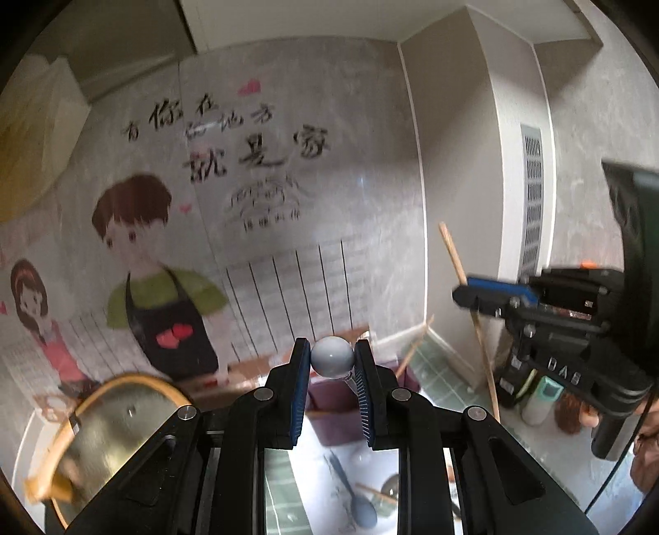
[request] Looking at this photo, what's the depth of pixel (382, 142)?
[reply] 39.7 centimeters
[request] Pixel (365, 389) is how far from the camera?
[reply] 8.4 centimeters
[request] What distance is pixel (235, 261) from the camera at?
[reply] 40.0 centimeters
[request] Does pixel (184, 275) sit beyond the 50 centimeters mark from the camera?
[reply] nope
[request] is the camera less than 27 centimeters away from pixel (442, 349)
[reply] nope
